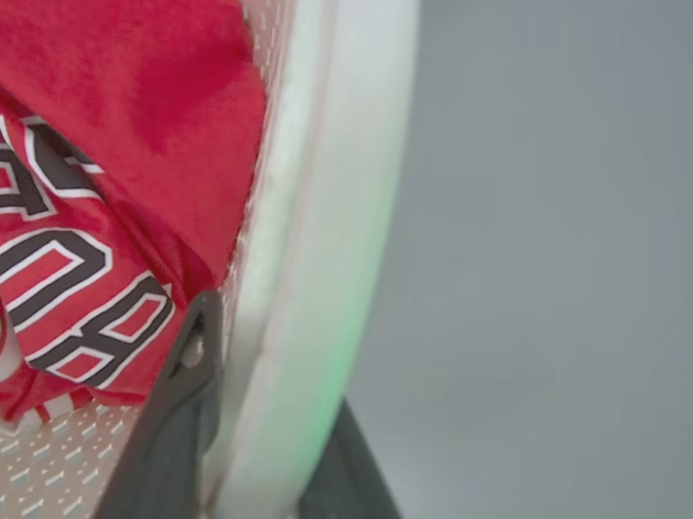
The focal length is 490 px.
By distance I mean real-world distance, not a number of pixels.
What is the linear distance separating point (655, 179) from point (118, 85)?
10.50 inches

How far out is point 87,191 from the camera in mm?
159

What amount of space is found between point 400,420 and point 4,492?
19.1 cm

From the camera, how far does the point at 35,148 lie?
0.150 meters

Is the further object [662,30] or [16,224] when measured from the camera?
[662,30]

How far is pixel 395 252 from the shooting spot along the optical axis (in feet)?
0.891

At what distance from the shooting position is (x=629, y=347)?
288 mm

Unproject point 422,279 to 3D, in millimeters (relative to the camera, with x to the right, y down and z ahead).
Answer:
(38, 11, 276)

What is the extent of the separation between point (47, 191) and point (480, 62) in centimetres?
22.0

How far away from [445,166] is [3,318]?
0.725 ft

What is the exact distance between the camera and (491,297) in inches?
11.09

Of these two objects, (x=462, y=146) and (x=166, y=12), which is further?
(x=462, y=146)

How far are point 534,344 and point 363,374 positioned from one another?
0.296ft

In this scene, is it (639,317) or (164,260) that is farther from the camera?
(639,317)

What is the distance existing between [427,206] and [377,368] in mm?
89

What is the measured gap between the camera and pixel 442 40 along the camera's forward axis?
0.269m

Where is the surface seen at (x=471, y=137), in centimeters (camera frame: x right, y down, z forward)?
(6.2, -6.2, 27.6)

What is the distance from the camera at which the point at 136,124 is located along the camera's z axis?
0.543 ft

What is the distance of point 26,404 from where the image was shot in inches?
7.06

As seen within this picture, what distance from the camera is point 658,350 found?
290mm

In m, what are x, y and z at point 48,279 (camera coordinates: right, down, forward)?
(-0.105, 0.007, 0.157)
